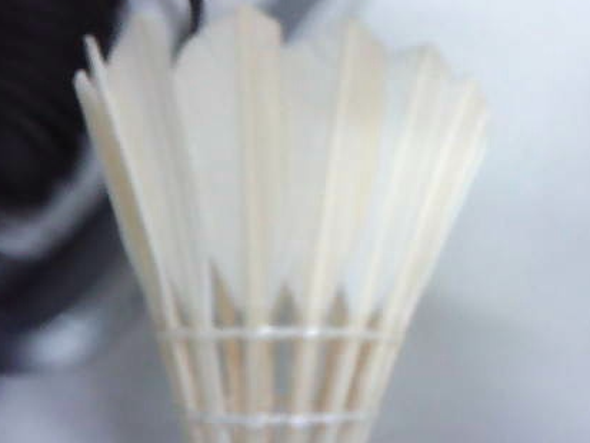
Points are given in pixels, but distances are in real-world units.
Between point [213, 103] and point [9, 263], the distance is 3.6 inches.
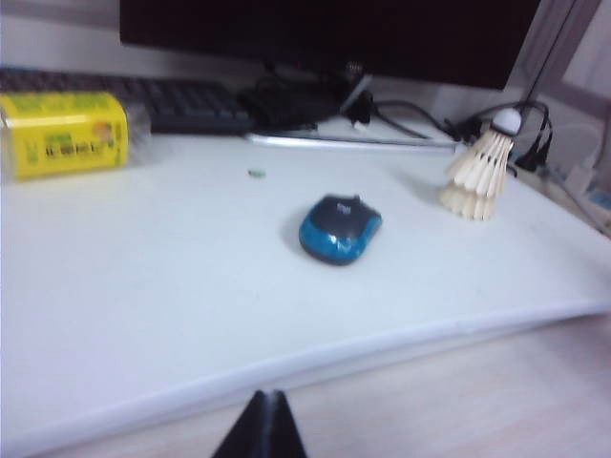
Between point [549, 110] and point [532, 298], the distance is 23.8 inches.
